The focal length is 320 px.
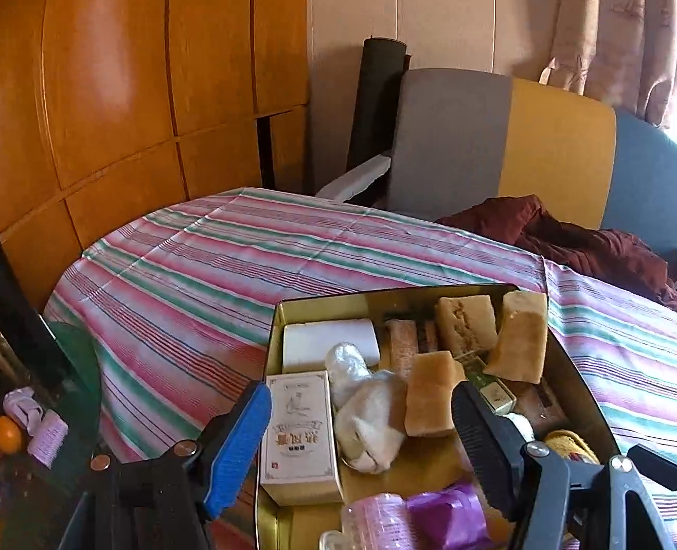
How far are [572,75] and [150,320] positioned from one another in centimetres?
139.8

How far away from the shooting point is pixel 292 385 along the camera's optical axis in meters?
0.234

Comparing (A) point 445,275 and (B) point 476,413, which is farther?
(A) point 445,275

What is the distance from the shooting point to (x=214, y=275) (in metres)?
0.465

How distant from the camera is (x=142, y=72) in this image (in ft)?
1.936

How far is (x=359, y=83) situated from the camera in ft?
3.513

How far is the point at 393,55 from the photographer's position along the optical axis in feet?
3.198

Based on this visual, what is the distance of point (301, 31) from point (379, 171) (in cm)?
81.9

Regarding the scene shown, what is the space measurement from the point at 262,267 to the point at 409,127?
0.782m

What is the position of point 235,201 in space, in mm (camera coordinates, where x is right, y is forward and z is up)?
(-244, 713, 176)

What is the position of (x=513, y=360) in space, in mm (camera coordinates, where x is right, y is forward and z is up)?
(146, 230, -70)

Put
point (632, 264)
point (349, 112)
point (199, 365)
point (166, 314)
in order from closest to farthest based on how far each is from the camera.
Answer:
point (199, 365) → point (166, 314) → point (632, 264) → point (349, 112)

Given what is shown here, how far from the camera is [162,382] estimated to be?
29.7 cm

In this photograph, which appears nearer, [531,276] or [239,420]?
[239,420]

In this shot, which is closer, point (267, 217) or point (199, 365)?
point (199, 365)

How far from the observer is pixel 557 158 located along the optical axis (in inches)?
30.07

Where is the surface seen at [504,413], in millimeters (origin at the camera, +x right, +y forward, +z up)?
(140, 223, -116)

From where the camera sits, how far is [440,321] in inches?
12.39

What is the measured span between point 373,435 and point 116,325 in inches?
15.33

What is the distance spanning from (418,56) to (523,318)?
1245 mm

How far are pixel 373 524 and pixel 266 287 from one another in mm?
335

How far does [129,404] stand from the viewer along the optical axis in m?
0.268

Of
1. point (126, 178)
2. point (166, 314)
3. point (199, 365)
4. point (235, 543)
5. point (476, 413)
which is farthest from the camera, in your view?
point (126, 178)
